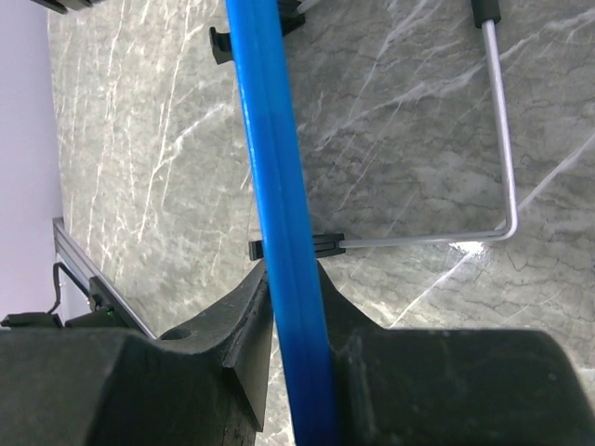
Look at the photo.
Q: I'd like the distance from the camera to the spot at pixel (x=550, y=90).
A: roughly 15.1 cm
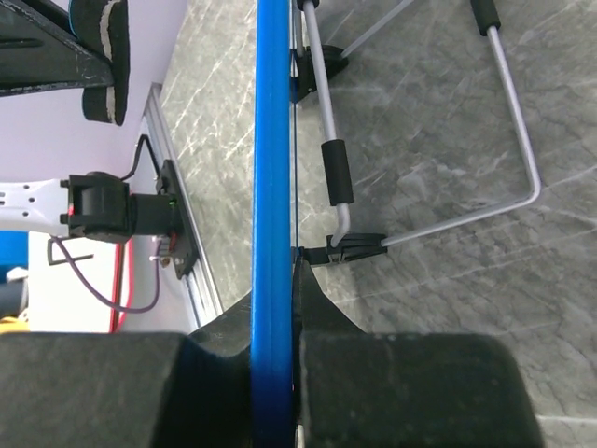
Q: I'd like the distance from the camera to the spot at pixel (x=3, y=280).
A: roughly 218.1 cm
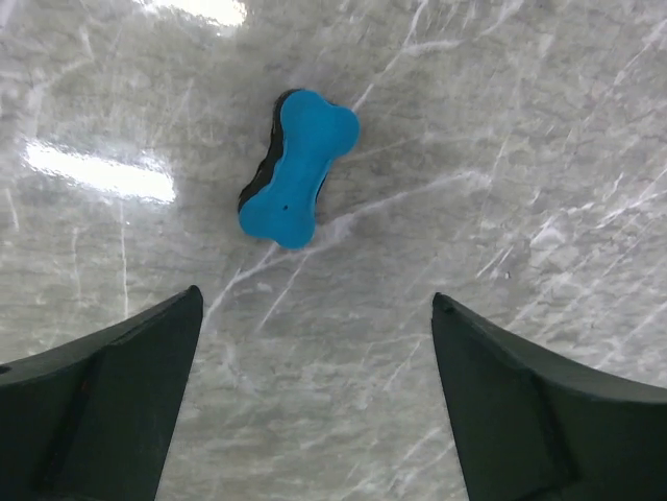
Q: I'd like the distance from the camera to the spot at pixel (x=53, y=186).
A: roughly 18.8 cm
